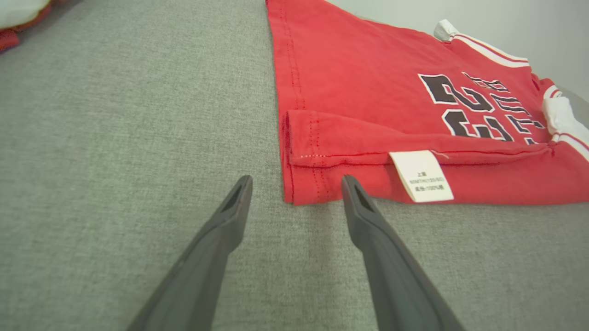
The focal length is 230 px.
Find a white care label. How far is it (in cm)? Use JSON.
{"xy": [421, 176], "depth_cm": 11.4}
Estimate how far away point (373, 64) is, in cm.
19.6
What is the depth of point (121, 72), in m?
0.131
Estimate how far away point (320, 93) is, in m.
0.155
